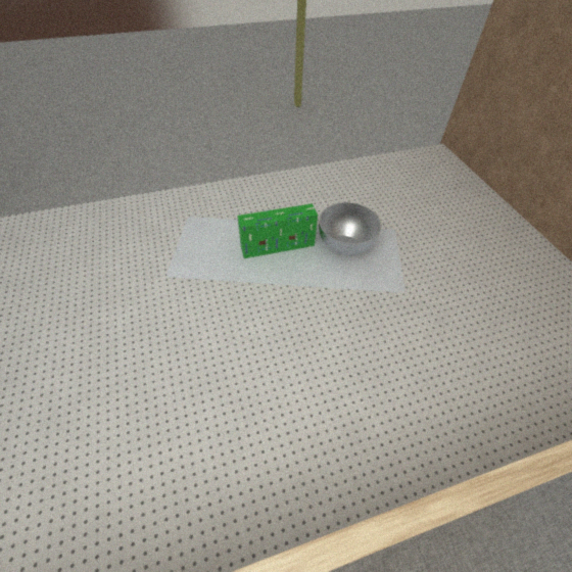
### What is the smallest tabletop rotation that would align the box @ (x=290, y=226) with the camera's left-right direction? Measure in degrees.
15

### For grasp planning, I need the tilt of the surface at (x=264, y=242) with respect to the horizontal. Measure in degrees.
90

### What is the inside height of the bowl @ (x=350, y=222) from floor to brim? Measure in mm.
71

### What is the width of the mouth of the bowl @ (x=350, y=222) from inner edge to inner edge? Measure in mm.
136

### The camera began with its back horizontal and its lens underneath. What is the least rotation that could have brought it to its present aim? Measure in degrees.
39

